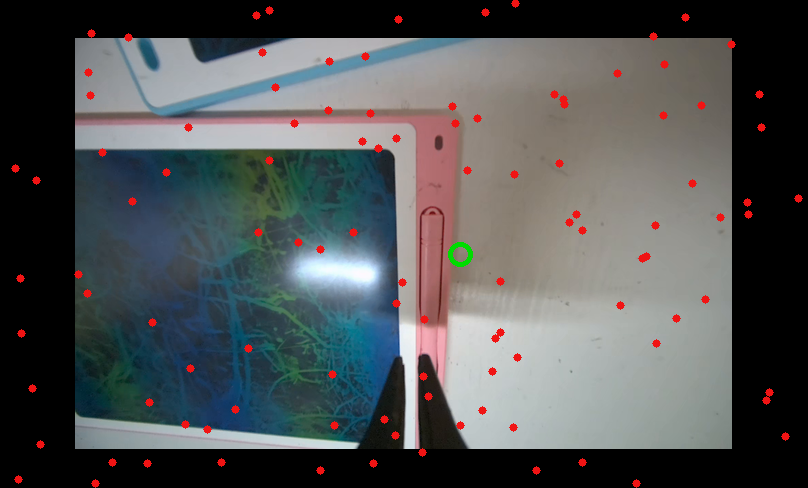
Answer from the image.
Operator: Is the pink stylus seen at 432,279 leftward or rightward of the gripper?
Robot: right
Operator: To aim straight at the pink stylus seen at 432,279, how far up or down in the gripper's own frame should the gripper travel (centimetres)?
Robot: 2.4 cm up
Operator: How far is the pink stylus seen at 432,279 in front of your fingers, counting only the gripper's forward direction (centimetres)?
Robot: 2.8 cm
